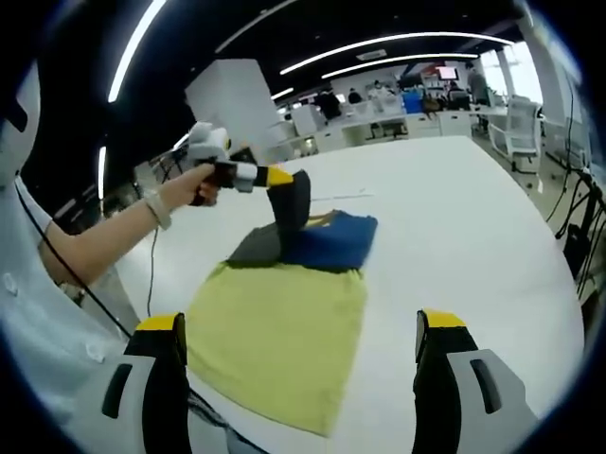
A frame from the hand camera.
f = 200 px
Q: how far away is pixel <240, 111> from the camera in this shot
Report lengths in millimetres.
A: 2738
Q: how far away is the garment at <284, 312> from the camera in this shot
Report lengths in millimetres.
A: 291
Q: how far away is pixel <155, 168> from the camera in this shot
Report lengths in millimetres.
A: 4481
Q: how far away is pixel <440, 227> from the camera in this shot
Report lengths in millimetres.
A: 312
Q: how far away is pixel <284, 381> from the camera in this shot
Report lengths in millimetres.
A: 192
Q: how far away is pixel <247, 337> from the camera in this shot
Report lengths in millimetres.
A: 269
